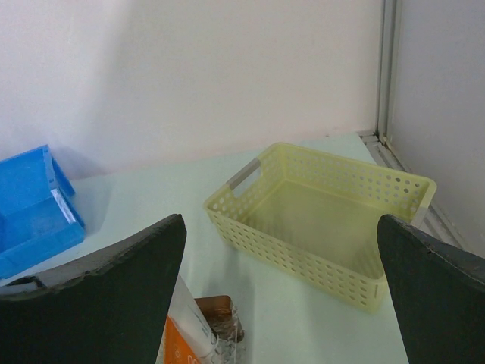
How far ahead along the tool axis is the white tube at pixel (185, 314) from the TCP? 1.2 centimeters
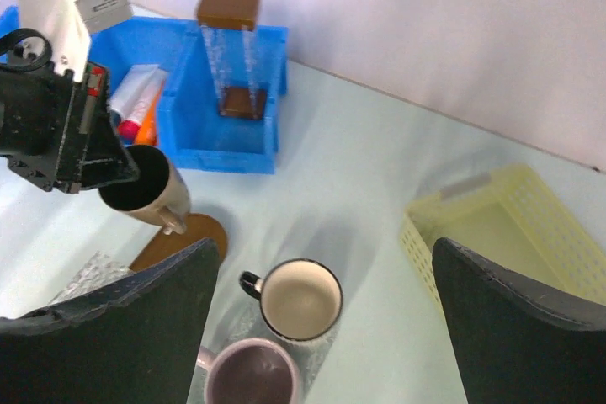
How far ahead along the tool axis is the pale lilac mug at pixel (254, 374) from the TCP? 3.0 centimeters
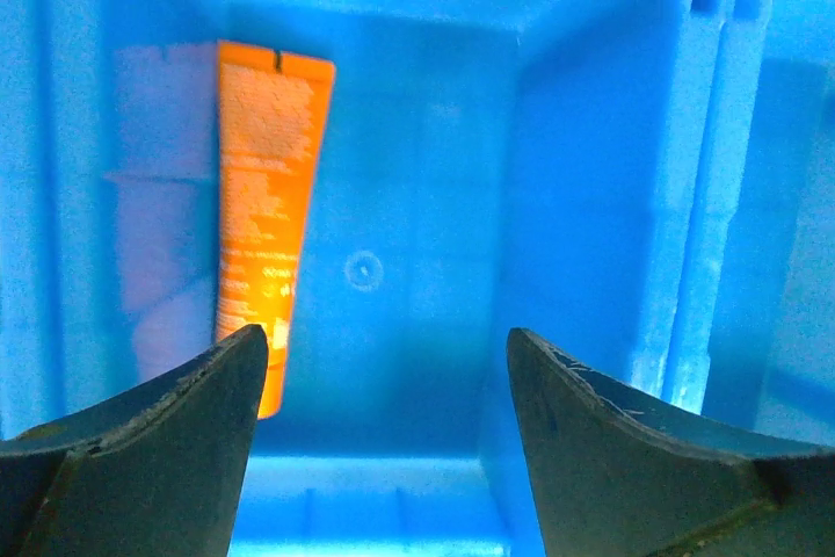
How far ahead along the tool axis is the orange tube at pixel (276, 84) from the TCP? 10.4 centimeters
